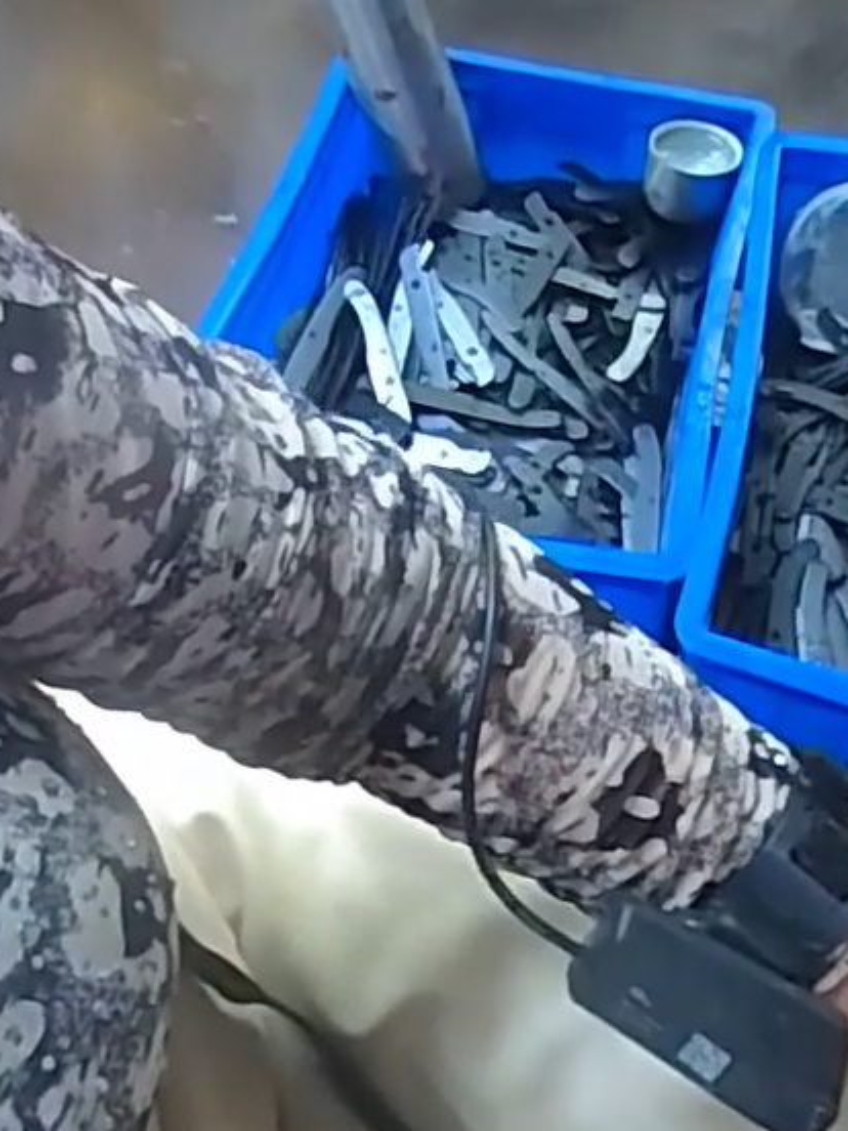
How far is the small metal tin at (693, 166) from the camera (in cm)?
79.6
